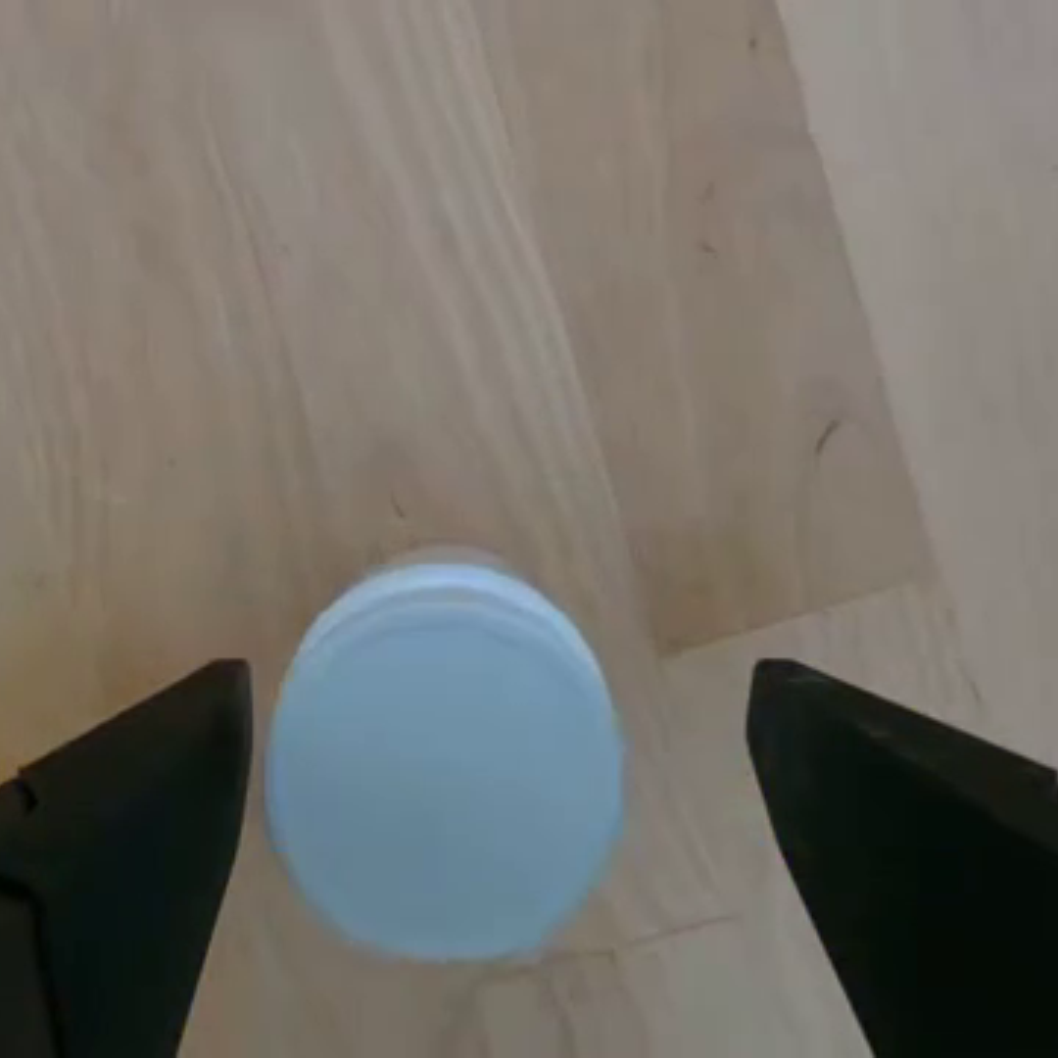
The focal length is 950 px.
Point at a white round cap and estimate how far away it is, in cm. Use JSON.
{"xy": [442, 733], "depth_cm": 9.8}
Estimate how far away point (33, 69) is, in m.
0.162
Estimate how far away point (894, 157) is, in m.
0.154
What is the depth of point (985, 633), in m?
0.161
